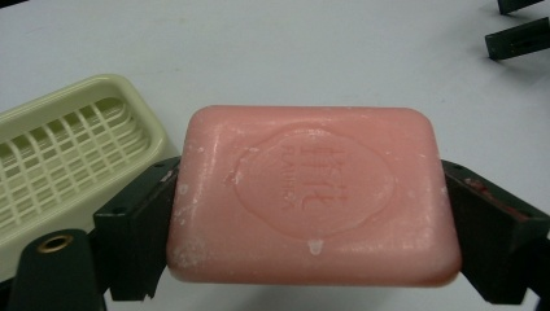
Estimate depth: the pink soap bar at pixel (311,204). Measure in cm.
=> Depth: 7.1 cm.
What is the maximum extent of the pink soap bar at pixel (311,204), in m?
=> around 0.071 m
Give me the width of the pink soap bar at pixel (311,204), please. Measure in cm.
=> My estimate is 4.7 cm.
